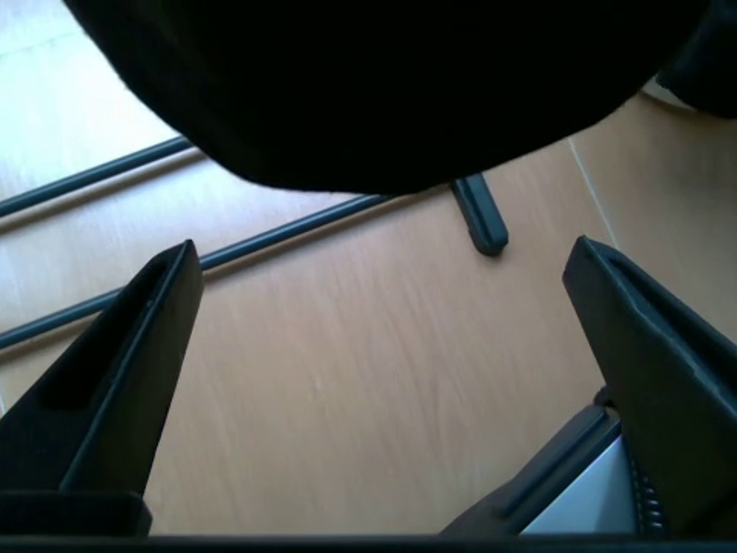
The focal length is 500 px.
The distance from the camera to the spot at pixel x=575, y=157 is 70.8 cm.
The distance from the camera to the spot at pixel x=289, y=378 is 63.3 cm.
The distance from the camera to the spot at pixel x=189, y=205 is 65.9 cm.
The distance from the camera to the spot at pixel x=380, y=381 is 64.1 cm.
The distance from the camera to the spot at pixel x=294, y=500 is 61.1 cm.
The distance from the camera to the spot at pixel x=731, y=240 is 70.9 cm.
